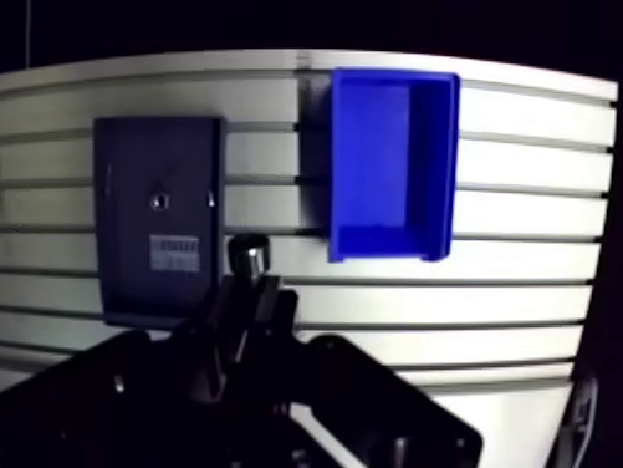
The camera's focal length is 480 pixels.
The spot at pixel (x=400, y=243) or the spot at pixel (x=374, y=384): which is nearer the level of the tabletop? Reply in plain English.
The one that's lower is the spot at pixel (x=400, y=243).
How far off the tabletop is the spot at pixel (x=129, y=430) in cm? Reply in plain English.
Measured up from the tabletop, the spot at pixel (x=129, y=430) is at 37.2 cm.
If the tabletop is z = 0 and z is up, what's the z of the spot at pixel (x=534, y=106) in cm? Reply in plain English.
Relative to the tabletop, the height of the spot at pixel (x=534, y=106) is 0.0 cm.
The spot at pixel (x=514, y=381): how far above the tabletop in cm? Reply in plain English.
Measured up from the tabletop, the spot at pixel (x=514, y=381) is at 0.0 cm.
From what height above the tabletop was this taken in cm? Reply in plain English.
The lens's height over the tabletop is 44.7 cm.
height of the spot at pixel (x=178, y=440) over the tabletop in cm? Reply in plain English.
The spot at pixel (x=178, y=440) is 37.4 cm above the tabletop.
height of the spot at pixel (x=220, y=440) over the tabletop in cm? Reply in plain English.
The spot at pixel (x=220, y=440) is 37.4 cm above the tabletop.
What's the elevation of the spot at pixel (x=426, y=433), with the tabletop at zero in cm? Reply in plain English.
Measured up from the tabletop, the spot at pixel (x=426, y=433) is at 36.9 cm.
